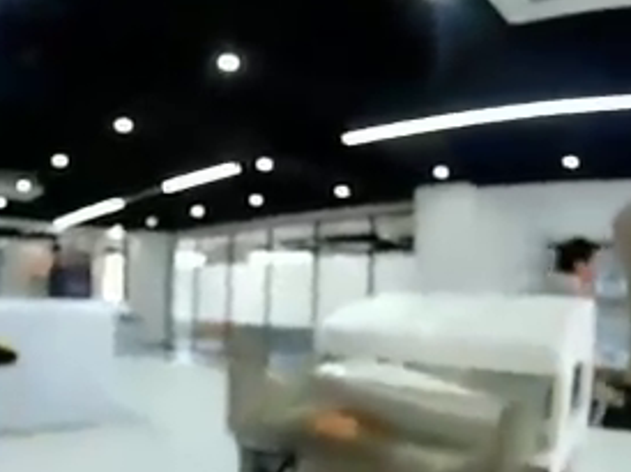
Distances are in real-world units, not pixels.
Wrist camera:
Q: distance between the point at [77, 212] and the point at [74, 217]?
Answer: Roughly 0.08 m
Estimate, in the real 3D scene, the distance from the point at [155, 259] to the point at [254, 109].
Answer: Roughly 2.38 m
How much distance separates the camera from the point at [254, 109]?
Answer: Roughly 4.07 m
What is the distance between the camera and the point at [590, 24]?
Answer: Roughly 2.50 m
Of the point at [268, 65] and the point at [295, 189], which one is farther from the camera?
Answer: The point at [295, 189]
